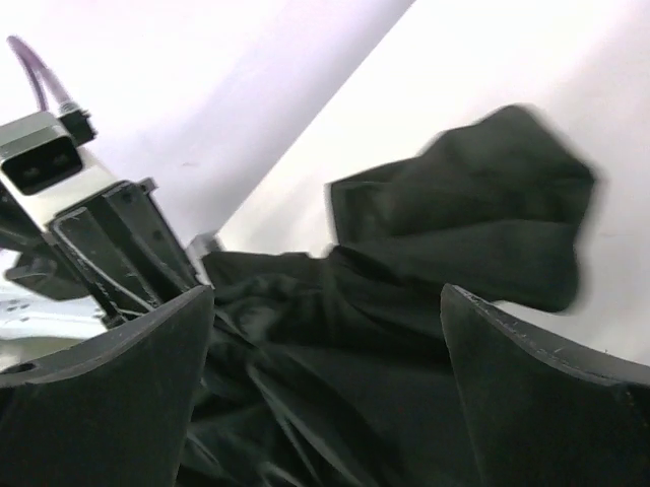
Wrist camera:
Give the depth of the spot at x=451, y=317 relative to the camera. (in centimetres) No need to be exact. Around 13 cm
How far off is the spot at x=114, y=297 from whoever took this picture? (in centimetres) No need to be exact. Around 28 cm
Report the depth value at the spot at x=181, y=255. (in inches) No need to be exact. Around 11 in
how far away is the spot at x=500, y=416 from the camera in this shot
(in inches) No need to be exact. Around 4 in
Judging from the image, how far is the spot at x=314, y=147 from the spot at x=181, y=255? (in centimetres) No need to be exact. Around 54 cm
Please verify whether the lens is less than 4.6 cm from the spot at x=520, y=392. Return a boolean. False
